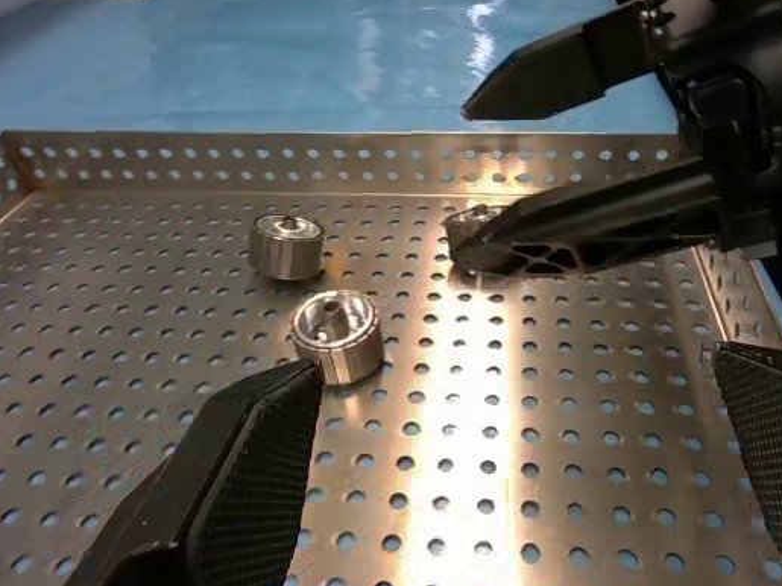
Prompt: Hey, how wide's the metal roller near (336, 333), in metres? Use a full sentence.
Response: For the metal roller near (336, 333), the width is 0.034 metres.

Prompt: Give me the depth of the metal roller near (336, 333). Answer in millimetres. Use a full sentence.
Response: The z-distance from the camera to the metal roller near (336, 333) is 238 millimetres.

